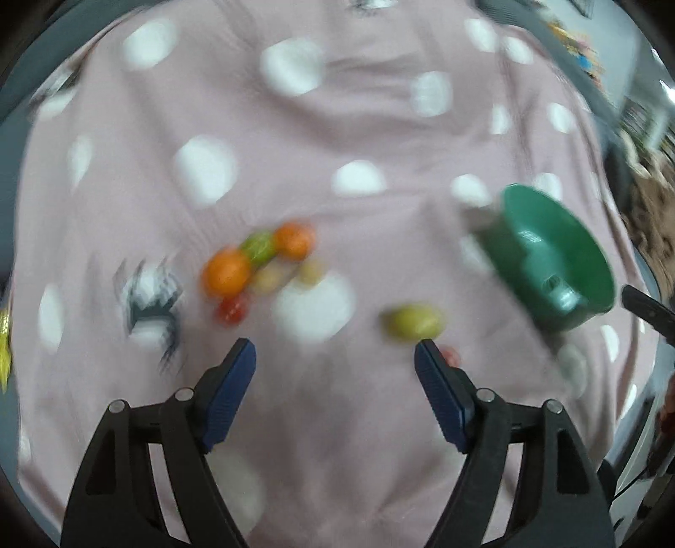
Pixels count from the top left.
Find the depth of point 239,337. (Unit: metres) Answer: 0.21 metres.
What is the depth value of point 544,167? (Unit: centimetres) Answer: 37 centimetres.
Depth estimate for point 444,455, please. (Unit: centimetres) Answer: 13 centimetres.
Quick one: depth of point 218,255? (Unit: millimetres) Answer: 223 millimetres.
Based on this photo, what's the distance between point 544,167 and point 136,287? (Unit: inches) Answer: 26 inches.
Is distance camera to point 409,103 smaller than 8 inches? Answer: No.
